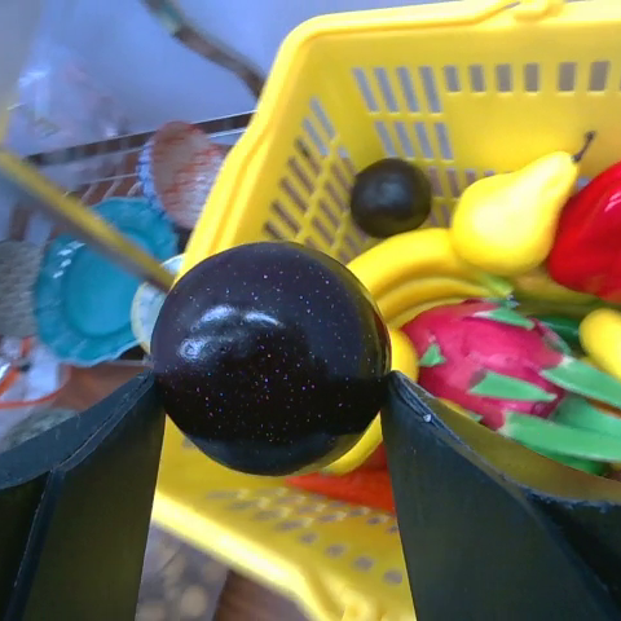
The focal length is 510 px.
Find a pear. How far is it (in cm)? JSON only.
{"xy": [514, 214], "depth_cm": 33.4}
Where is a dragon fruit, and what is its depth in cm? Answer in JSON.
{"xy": [487, 369], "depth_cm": 34.9}
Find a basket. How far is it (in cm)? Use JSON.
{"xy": [281, 144], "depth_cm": 32.5}
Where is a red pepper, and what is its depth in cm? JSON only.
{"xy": [617, 225], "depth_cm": 30.5}
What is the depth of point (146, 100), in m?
0.65
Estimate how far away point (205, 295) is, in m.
0.13
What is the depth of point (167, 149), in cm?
52.6
